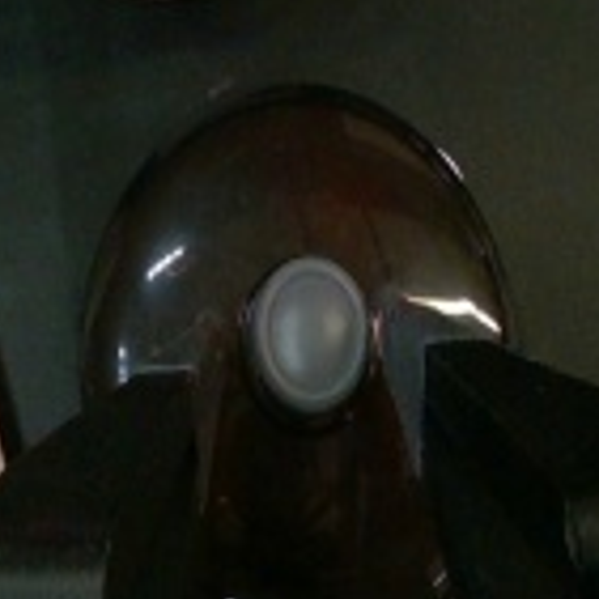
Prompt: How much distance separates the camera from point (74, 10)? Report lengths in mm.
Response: Around 247 mm.

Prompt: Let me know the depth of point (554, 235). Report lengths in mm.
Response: That's 244 mm.

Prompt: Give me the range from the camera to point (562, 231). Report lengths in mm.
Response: 245 mm.

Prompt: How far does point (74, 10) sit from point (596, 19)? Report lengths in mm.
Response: About 205 mm apart.

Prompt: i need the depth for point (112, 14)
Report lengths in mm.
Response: Close to 248 mm.

